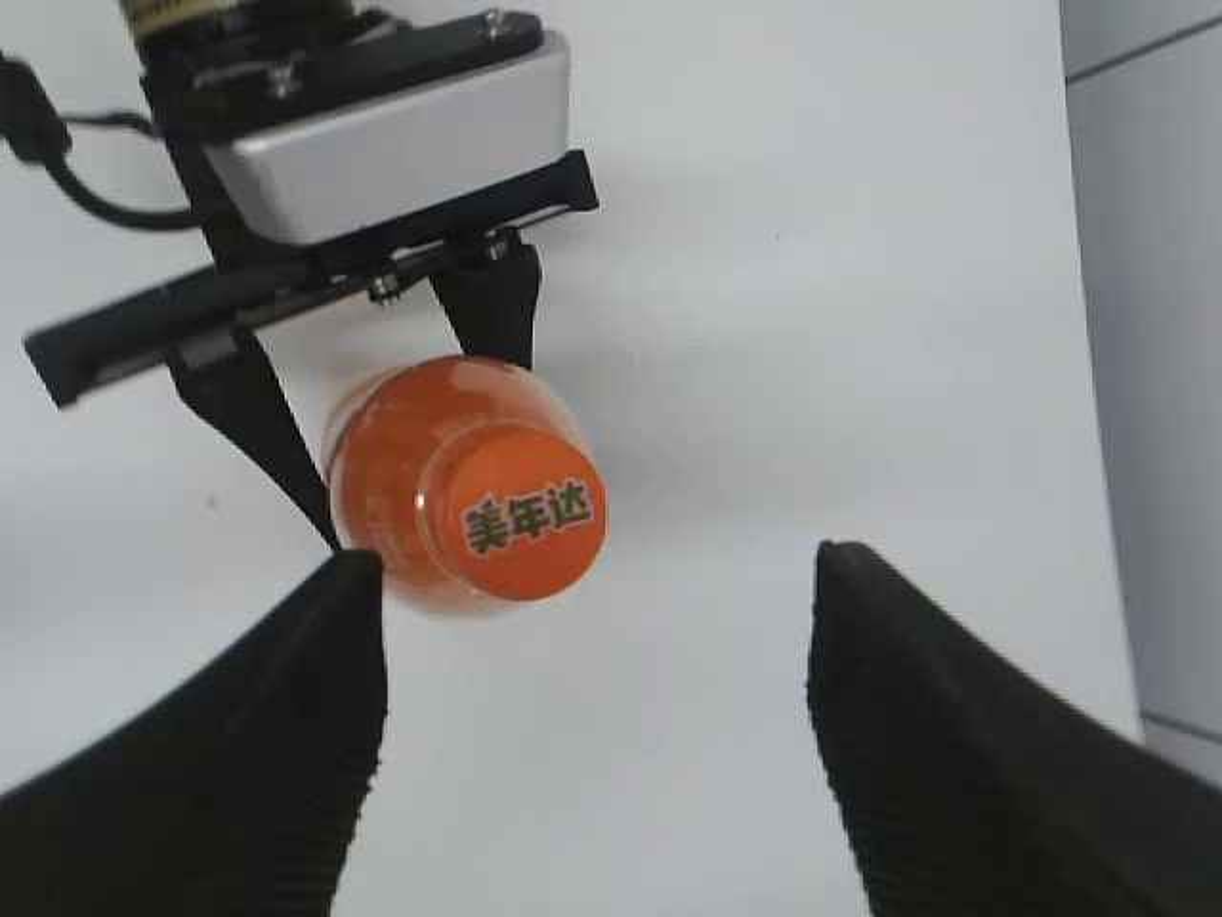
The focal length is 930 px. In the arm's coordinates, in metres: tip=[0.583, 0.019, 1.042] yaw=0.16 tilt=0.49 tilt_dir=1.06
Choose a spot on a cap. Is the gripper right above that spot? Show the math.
Cap: pixel (529, 514)
Going straight down, the gripper lands at: (526, 560)
Gap right in the image ~ 0.001 m
Gap up in the image ~ 0.008 m
Image right, in the arm's axes = (cos(yaw), sin(yaw)) = (cos(0.16), sin(0.16)) = (0.987, 0.159)
Image up, in the arm's axes = (-sin(yaw), cos(yaw)) = (-0.159, 0.987)
Move = gap right * image right + gap up * image up = 0.001 * (0.987, 0.159) + 0.008 * (-0.159, 0.987) = (0.000, 0.008) m
New position = tip + move = (0.583, 0.019) + (0.000, 0.008) = (0.583, 0.027) m
Distance to move = sqrt(0.000**2 + 0.008**2) = 0.008 m
Lined up (within 0.02 m)? 0.008 < 0.02, so yes
